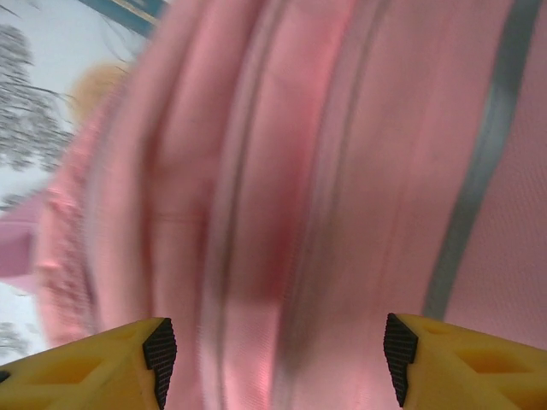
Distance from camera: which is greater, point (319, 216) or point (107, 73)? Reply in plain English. Between point (319, 216) and point (107, 73), the greater distance from the camera belongs to point (107, 73).
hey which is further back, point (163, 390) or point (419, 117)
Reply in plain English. Of the pair point (163, 390) and point (419, 117), the one farther out is point (419, 117).
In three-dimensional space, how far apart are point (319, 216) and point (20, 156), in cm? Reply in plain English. The real-world distance between point (319, 216) and point (20, 156) is approximately 15.5cm.
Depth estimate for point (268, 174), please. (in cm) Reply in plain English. From the lens, point (268, 174) is about 10.8cm away.
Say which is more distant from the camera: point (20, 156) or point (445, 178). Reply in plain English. Given point (20, 156) and point (445, 178), the farther one from the lens is point (20, 156).
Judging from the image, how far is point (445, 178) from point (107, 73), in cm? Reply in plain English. Between point (445, 178) and point (107, 73), the distance is 16.4cm.
